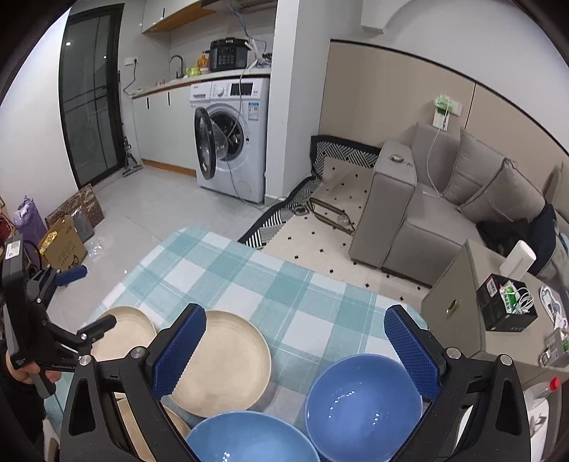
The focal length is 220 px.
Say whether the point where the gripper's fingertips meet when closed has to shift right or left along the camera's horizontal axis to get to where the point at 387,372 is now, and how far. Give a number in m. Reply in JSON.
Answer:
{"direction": "right", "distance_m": 0.135}

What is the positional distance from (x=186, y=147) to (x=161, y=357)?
195.1 centimetres

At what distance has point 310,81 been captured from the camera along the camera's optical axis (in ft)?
3.50

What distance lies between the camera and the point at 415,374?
68 millimetres

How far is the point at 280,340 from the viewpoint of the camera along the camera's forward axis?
1.204 feet

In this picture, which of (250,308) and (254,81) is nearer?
(250,308)

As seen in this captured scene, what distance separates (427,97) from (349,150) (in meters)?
0.73

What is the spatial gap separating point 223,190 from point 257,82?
81.6 centimetres

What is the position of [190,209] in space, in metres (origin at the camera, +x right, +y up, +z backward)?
(-0.744, 0.259, -1.411)

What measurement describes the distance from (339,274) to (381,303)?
25.64 inches

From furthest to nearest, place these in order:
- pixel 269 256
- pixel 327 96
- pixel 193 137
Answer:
pixel 193 137, pixel 327 96, pixel 269 256

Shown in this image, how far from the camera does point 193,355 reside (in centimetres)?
32.2

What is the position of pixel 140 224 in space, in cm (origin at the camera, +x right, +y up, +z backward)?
(-109.1, 15.3, -125.9)

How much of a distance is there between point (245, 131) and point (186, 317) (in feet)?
4.26

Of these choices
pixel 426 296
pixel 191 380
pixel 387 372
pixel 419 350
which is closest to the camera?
pixel 419 350

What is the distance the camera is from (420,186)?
114.3 centimetres

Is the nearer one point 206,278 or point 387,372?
point 387,372

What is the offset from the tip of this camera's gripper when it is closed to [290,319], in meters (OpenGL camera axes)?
(-0.010, -0.104, -0.272)

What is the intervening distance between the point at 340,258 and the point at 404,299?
0.41 metres

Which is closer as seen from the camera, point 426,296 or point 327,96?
point 426,296

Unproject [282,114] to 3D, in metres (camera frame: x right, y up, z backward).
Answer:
(-0.066, 0.719, -1.034)

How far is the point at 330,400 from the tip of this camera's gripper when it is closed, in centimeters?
24.3

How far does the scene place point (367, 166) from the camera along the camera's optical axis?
1501mm

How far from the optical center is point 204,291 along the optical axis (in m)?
0.43

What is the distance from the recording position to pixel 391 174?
787 millimetres

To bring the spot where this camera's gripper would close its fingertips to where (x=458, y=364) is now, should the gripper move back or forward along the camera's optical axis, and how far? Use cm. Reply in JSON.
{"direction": "back", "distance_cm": 7.7}

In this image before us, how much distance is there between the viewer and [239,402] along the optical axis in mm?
267
